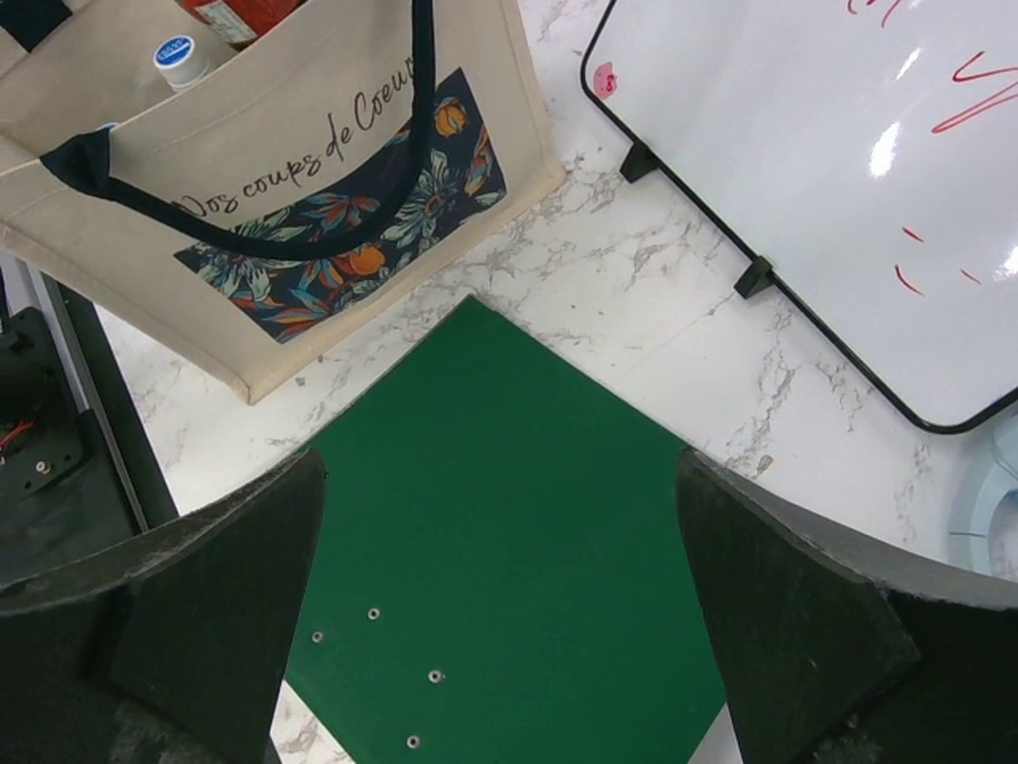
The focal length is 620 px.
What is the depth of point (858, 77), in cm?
38.4
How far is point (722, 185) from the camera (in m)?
0.467
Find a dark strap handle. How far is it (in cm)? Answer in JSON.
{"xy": [80, 163], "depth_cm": 30.0}
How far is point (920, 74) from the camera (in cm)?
35.9
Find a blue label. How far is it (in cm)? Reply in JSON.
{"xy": [175, 48], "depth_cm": 39.1}
